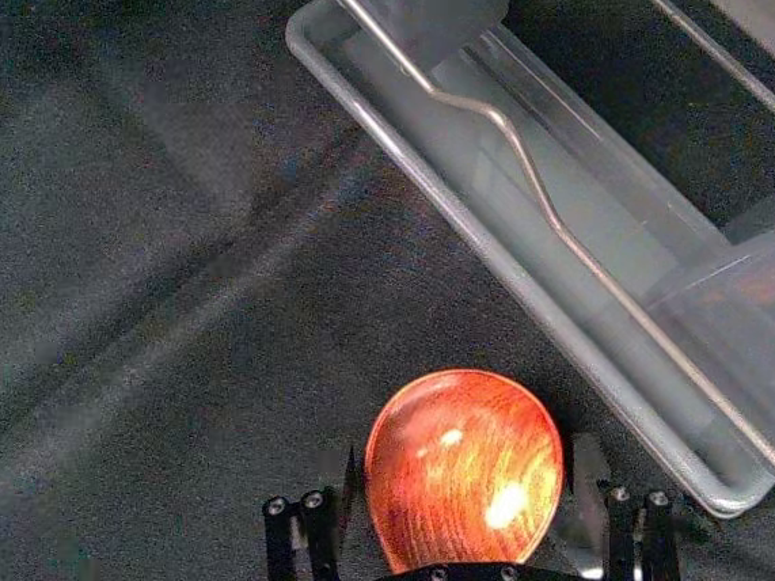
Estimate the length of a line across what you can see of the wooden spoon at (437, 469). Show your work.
Actual size: about 6.3 cm
Endpoints: (365, 475), (563, 460)
Apparent size = sqrt((563 - 365)^2 + (475 - 460)^2) = 199 px
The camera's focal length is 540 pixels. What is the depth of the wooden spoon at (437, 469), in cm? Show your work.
Depth = focal length * actual size / apparent size = 540 * 6.3 / 199 = 17.1 cm
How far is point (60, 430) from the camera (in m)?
0.194
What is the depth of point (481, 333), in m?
0.197
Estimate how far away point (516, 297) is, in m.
0.193
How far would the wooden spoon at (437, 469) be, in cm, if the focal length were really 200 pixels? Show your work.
Depth = focal length * actual size / apparent size = 200 * 6.3 / 199 = 6.3 cm
